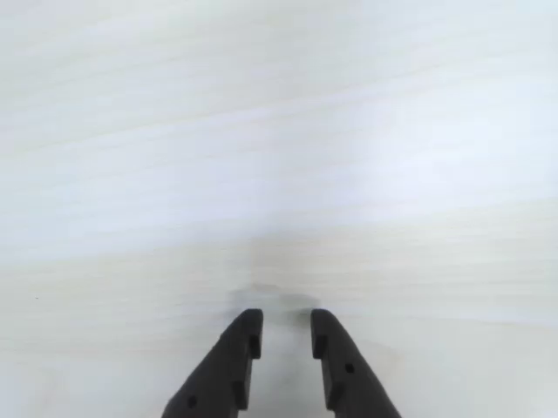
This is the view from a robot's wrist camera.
(1) Is it more than 7 inches from the camera to pixel 455,205?
Solution: no
(2) What's the distance to pixel 320,169 from the camera position, in inches? Digits only.
Solution: 4.9
(3) camera to pixel 428,25 distance pls
In inches, please. Digits only.
Solution: 4.6
(4) camera to pixel 24,362 distance pls
In inches, please. Digits only.
Solution: 6.0
(5) Depth comparison between pixel 64,135 and pixel 467,44: which is farther?
Solution: pixel 64,135
